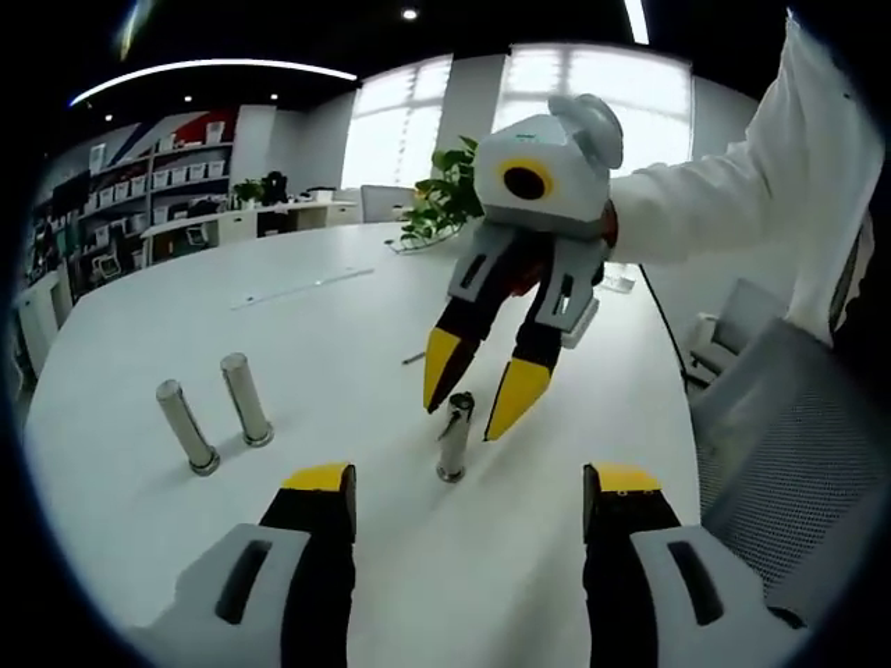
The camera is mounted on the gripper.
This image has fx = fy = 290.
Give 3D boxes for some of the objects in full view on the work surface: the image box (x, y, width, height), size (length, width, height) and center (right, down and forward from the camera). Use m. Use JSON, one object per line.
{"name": "silver metal cylinder", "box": [437, 392, 38, 91], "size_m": [0.018, 0.009, 0.065], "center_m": [0.005, 0.064, 0.163]}

